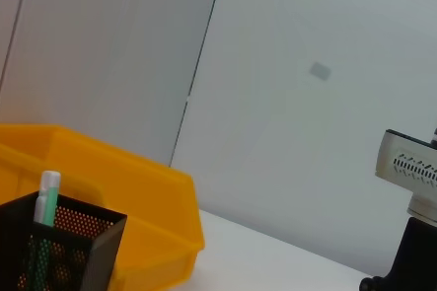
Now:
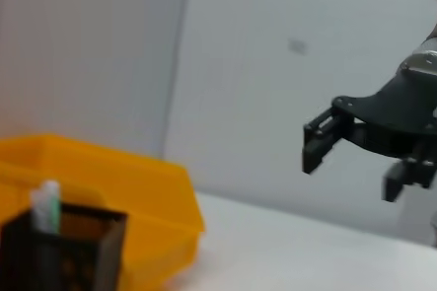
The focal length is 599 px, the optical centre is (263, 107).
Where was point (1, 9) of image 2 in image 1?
out of view
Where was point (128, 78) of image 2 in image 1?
[147, 82]
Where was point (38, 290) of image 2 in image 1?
[22, 284]
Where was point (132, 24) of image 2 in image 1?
[159, 28]
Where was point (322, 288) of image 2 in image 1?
out of view
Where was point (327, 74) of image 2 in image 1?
[350, 104]
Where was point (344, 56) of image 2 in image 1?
[369, 89]
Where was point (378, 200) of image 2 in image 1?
[386, 242]
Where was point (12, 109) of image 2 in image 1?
[25, 96]
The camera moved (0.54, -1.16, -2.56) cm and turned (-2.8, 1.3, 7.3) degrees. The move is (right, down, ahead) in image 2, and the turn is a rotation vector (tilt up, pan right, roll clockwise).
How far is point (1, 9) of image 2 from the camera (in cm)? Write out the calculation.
Same point in image 1: out of view, so can't triangulate
Depth ≈ 61.0 cm
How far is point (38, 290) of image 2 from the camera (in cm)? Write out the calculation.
Same point in image 1: (22, 284)
Lens distortion: small
Without the rotation = (22, 284) rotated by (2.8, -1.3, -7.3) degrees = (32, 284)
Shift in x = 32 - 38 = -6 px, too small to triangulate
Depth ≈ 41.7 cm
